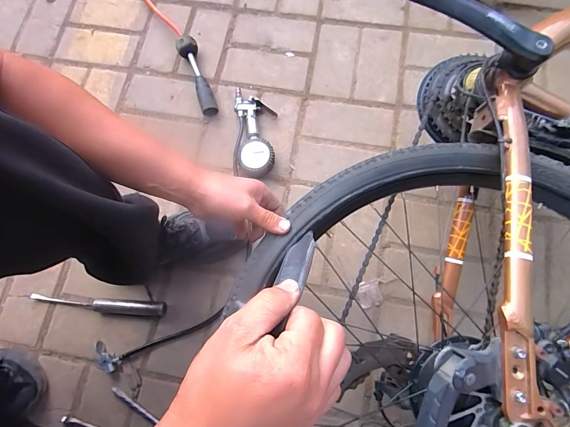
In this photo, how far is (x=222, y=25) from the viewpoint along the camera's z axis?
2.397 feet

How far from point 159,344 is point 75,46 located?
27.56 inches

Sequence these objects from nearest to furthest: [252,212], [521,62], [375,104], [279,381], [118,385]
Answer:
1. [279,381]
2. [252,212]
3. [521,62]
4. [118,385]
5. [375,104]

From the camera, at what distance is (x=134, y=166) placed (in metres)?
0.343

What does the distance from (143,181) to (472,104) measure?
482mm

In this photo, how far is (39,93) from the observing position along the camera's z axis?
30.8 cm

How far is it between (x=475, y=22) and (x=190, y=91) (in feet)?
1.737

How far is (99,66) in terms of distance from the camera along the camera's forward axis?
716 millimetres

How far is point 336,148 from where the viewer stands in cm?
65.1

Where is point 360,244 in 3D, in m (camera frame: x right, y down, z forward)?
(0.142, 0.059, 0.592)

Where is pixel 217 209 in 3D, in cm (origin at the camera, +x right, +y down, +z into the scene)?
(-7.8, -0.5, 36.3)

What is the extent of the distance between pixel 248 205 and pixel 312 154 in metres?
0.328

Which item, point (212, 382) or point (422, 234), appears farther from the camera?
point (422, 234)

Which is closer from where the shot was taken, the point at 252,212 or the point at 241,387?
the point at 241,387

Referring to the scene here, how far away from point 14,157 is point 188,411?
209mm

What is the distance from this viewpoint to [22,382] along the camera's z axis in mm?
531

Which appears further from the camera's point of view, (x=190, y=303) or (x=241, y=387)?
(x=190, y=303)

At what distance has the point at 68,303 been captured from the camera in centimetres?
58.5

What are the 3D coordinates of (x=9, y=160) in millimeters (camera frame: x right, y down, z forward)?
(-189, -36, 215)

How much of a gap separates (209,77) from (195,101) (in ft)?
0.236

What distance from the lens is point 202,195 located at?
1.167ft

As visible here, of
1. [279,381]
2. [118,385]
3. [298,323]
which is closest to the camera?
[279,381]

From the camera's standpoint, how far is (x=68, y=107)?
0.320 metres
